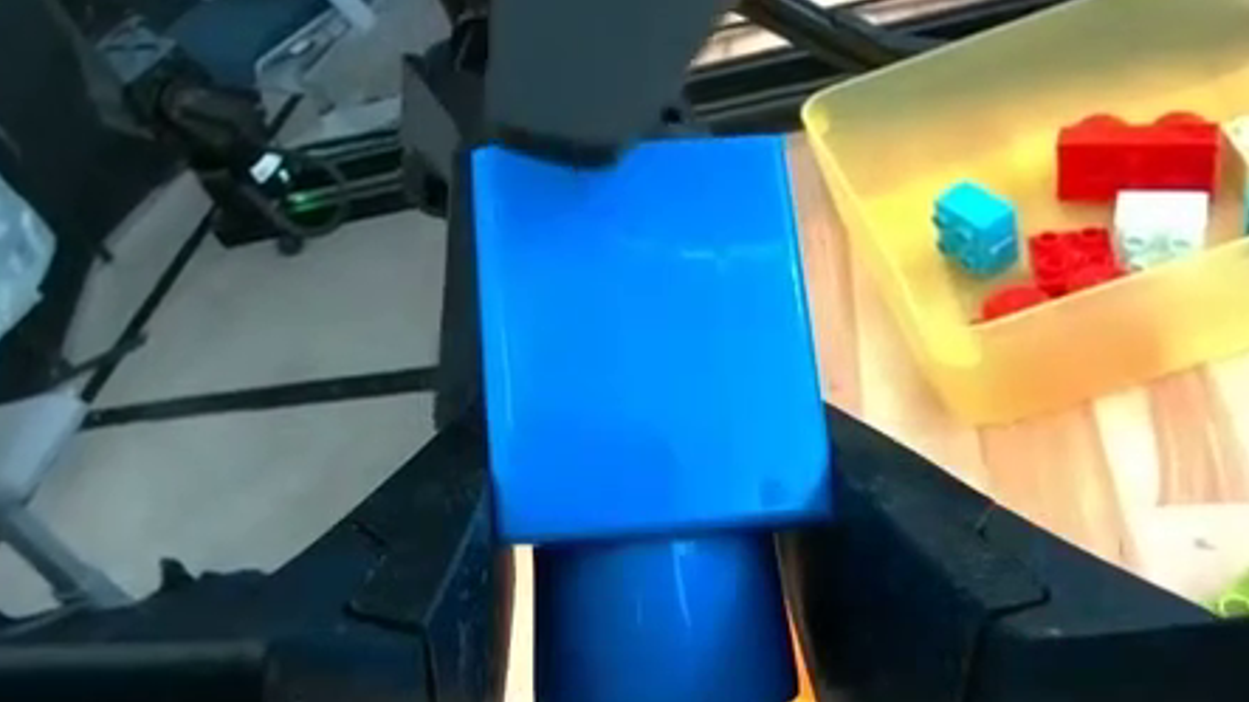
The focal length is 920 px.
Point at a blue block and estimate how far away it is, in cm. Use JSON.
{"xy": [647, 466], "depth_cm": 8.4}
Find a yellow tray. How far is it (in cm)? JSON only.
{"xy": [1058, 356], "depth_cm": 34.3}
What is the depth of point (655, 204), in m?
0.088
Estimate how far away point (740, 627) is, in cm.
8.5
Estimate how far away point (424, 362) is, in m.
1.936
